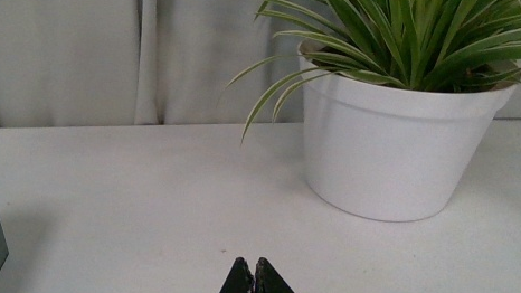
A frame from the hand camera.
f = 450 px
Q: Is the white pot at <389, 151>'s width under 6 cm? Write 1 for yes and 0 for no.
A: 0
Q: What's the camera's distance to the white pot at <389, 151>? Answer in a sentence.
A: The white pot at <389, 151> has a depth from the camera of 14.2 in.
